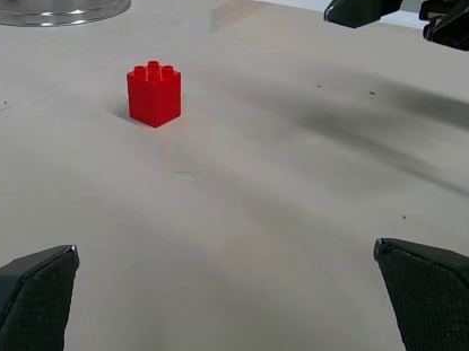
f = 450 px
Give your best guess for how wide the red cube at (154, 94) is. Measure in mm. 41
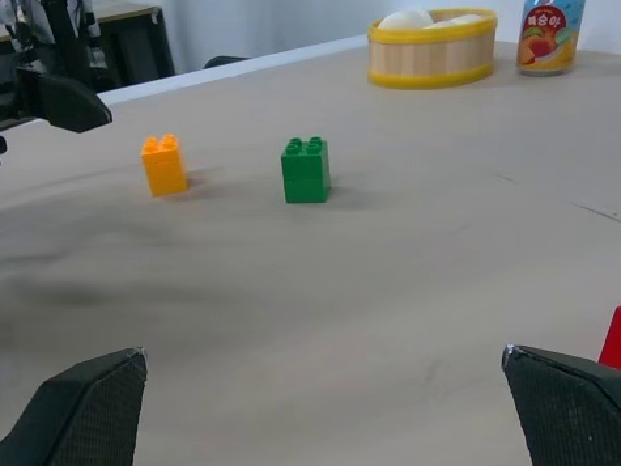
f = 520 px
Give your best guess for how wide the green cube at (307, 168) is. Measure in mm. 35
